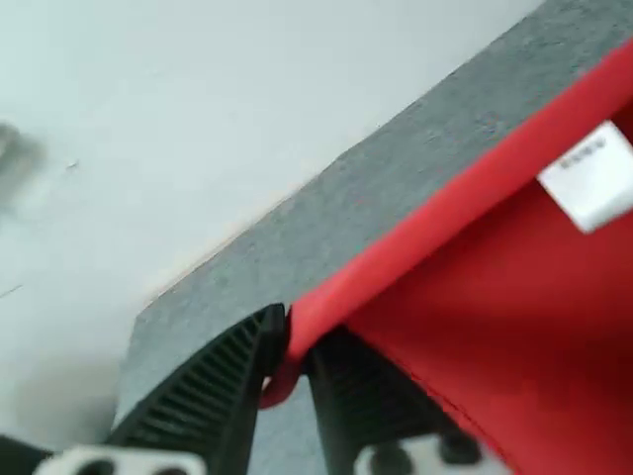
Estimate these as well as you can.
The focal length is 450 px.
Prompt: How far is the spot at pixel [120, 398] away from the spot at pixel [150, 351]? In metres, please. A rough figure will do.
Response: Straight line: 0.07 m.

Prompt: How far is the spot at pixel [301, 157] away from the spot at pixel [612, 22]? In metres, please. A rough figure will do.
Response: Straight line: 0.29 m.

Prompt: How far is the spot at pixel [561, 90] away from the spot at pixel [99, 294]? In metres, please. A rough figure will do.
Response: Straight line: 0.58 m.

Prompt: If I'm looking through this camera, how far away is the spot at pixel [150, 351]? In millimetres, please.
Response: Looks like 569 mm.

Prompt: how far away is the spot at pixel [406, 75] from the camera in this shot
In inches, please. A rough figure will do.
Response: Close to 17 in.

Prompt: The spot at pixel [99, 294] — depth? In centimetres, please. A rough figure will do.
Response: I'd estimate 60 cm.

